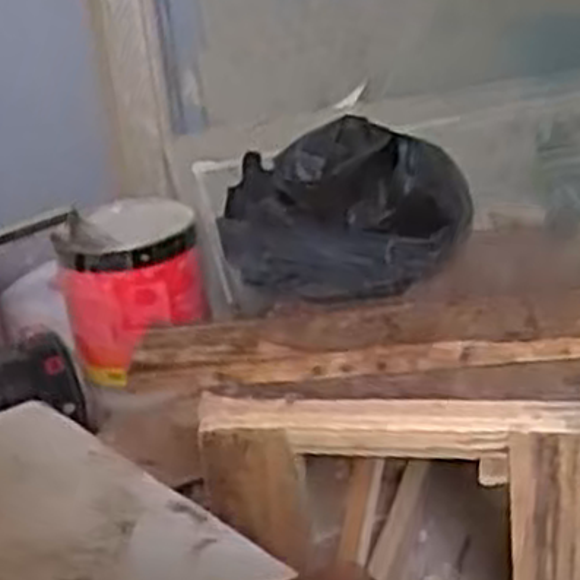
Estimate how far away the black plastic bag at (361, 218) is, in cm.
82.9
